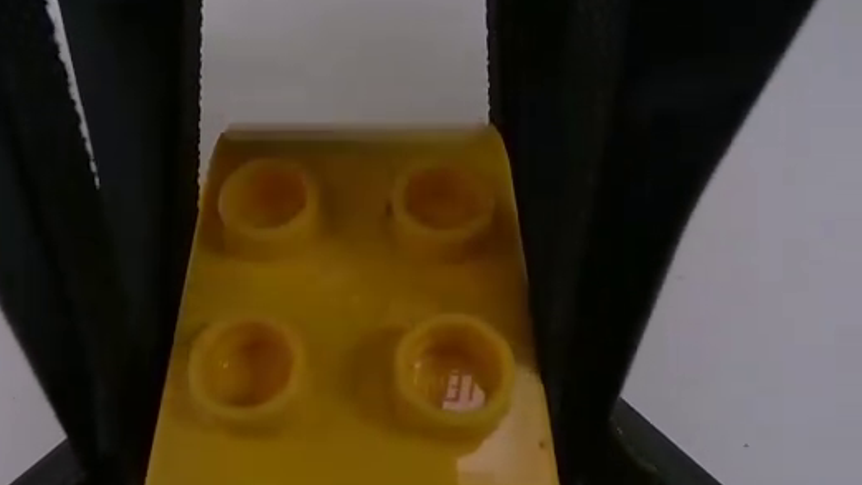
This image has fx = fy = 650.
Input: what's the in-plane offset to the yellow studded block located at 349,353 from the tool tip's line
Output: It needs 0.0cm to the left and 3.3cm up.
